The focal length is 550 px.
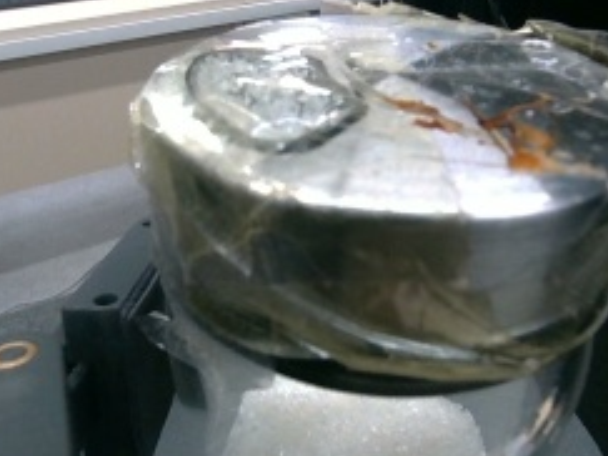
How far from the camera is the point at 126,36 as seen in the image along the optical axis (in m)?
1.365

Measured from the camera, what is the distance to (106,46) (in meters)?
1.374

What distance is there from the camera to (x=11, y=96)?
1320mm

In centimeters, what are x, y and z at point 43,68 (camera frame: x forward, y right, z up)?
(132.5, -63.9, 39.1)

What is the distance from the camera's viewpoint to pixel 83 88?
4.590ft

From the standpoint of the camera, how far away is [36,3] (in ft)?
4.784

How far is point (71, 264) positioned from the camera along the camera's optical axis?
5.834 ft

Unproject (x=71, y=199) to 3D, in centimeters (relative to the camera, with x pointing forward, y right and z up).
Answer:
(208.0, -88.7, 11.1)

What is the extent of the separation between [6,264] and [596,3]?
1823mm

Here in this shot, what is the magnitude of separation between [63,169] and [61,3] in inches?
17.92

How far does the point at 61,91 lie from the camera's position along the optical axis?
4.505ft

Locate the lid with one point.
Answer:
[396,166]

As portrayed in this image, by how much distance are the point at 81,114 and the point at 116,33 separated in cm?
23.4

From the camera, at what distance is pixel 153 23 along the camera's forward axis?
4.549 ft
